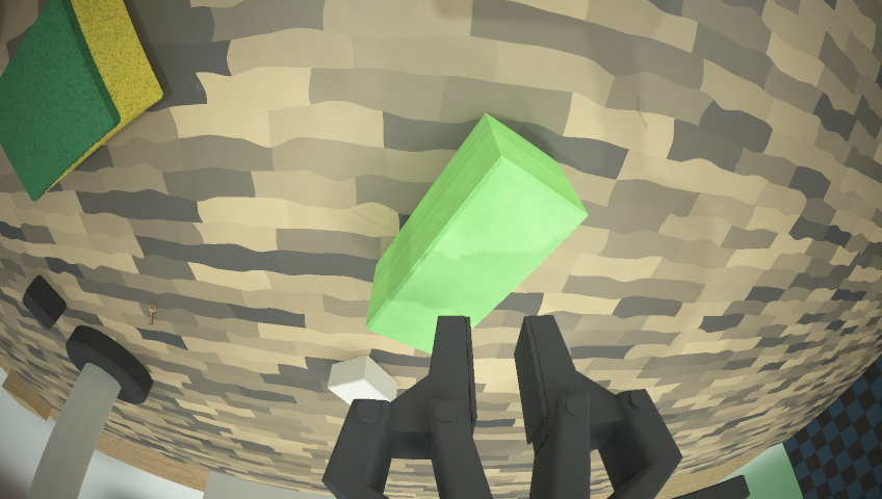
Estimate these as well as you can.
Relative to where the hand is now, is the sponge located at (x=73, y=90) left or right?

left

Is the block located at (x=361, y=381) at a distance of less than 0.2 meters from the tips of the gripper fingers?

yes

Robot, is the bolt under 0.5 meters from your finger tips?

yes

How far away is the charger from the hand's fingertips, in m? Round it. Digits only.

0.32

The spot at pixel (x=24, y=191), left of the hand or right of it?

left

